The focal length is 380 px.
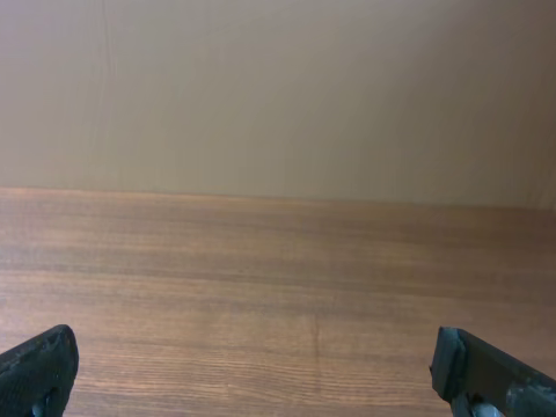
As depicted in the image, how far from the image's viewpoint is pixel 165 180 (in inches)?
24.47

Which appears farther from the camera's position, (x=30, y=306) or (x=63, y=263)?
(x=63, y=263)

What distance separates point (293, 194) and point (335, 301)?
0.270 meters

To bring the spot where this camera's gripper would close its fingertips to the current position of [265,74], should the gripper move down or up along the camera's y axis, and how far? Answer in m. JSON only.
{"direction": "up", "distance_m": 0.232}

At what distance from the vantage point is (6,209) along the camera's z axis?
542mm

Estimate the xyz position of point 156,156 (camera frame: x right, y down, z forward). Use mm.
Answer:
(-197, -84, 603)

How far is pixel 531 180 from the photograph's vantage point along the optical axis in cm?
64.1

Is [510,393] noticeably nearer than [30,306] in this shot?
Yes

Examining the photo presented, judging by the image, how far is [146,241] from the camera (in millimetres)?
487

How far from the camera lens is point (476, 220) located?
0.605 metres

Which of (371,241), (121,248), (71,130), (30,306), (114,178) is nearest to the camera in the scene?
(30,306)

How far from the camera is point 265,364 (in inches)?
12.64

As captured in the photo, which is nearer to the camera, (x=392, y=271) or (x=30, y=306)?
(x=30, y=306)

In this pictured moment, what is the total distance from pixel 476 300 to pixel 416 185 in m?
0.261

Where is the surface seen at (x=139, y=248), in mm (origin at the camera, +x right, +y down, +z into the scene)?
(-176, 51, 471)

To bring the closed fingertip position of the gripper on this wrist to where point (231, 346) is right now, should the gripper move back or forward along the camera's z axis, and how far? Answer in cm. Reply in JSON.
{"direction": "forward", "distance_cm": 24.1}

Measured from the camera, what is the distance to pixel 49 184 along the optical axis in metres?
0.619

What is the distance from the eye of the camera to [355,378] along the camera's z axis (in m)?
0.316

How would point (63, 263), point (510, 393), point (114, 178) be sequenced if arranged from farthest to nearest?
point (114, 178) → point (63, 263) → point (510, 393)

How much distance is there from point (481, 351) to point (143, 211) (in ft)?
1.776

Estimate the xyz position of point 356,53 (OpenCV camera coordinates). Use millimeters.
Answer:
(112, -222, 543)

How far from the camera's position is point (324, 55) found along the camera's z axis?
54.2 cm

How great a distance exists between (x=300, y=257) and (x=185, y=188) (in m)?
0.258

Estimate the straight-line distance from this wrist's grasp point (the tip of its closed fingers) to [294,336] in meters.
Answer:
0.273

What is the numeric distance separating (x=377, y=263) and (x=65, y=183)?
517 mm

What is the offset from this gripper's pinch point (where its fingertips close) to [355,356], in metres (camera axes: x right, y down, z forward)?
(0.073, 0.097, 0.242)

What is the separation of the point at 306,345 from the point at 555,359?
0.744 ft
